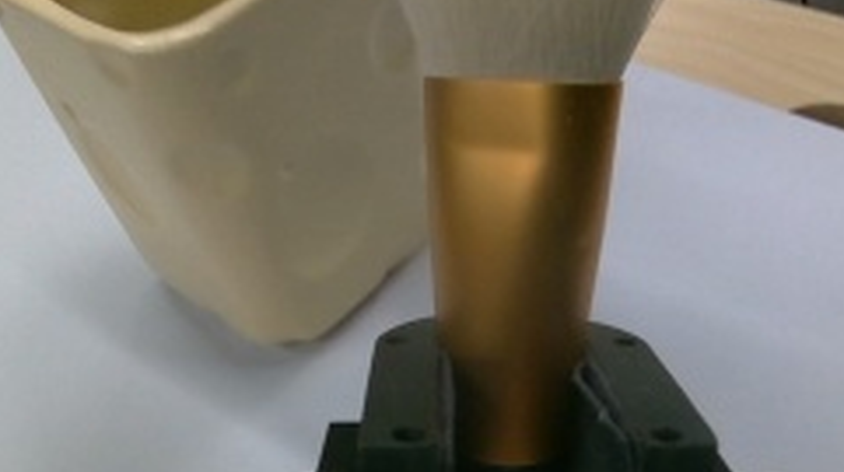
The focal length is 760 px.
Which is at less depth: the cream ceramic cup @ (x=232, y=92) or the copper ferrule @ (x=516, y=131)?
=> The copper ferrule
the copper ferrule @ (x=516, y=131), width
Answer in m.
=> About 0.016 m
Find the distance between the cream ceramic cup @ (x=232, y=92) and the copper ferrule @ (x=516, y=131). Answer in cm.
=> About 10.6 cm
